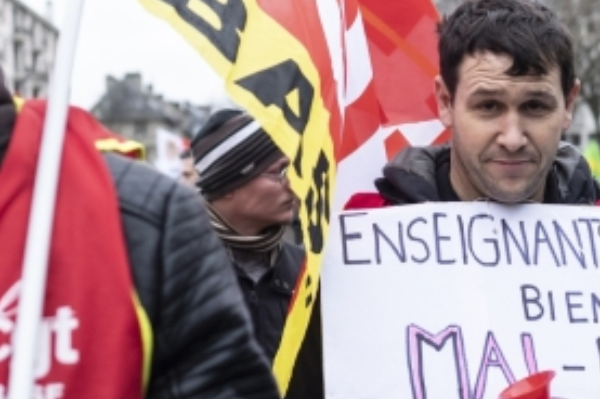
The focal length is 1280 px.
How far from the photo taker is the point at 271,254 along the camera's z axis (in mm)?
4339

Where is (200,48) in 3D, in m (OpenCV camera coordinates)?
(-0.18, -0.26, 2.25)

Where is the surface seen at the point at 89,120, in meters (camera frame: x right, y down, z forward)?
(-0.31, -0.12, 1.91)

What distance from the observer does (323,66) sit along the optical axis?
2632mm

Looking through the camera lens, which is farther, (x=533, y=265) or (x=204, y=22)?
(x=533, y=265)

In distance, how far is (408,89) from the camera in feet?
11.9

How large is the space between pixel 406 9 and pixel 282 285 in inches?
44.9

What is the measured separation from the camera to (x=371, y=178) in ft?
10.8

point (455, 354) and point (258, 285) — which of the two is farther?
point (258, 285)

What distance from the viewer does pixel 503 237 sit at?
2.86 meters

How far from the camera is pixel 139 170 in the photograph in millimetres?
1824

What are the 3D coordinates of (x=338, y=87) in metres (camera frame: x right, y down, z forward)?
(0.08, -0.24, 2.77)

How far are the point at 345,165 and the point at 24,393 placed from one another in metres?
1.79

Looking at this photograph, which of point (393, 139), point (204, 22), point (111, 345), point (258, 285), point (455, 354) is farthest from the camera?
point (258, 285)

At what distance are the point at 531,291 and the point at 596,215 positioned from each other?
0.84ft

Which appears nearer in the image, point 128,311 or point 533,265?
point 128,311

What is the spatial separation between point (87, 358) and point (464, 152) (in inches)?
54.7

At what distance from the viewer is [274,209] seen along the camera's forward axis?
13.9 feet

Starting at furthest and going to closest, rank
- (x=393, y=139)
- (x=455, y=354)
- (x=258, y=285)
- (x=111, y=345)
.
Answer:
(x=258, y=285), (x=393, y=139), (x=455, y=354), (x=111, y=345)

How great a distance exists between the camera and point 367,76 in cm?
325

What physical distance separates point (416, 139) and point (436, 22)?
13.6 inches

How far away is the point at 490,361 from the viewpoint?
2.72m

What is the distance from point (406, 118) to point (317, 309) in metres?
0.87
